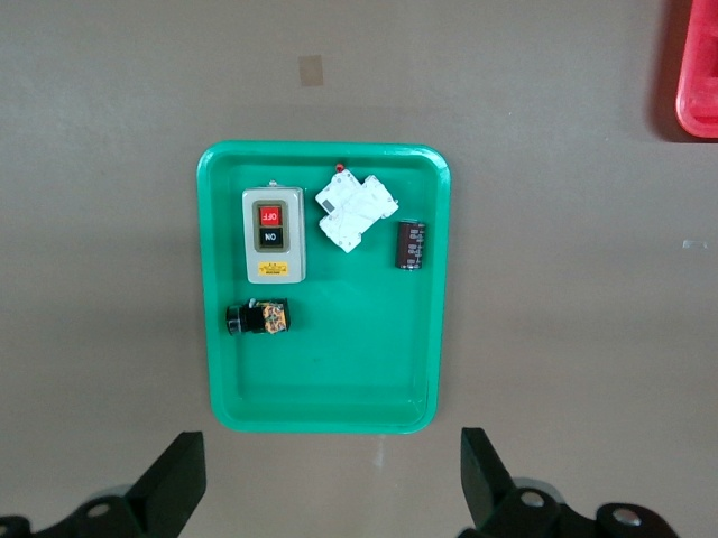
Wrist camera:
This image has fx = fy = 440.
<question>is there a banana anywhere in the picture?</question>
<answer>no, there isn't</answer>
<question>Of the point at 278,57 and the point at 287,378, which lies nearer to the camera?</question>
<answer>The point at 278,57 is closest.</answer>
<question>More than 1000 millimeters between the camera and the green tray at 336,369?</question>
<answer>no</answer>
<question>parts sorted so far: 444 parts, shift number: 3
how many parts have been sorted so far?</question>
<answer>444 parts</answer>
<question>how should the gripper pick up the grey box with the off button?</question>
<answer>grip it by its two long sides and keep off the buttons on its face.</answer>
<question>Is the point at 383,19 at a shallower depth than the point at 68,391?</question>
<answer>yes</answer>
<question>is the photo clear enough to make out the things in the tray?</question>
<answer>yes, it's reasonably sharp and evenly lit</answer>
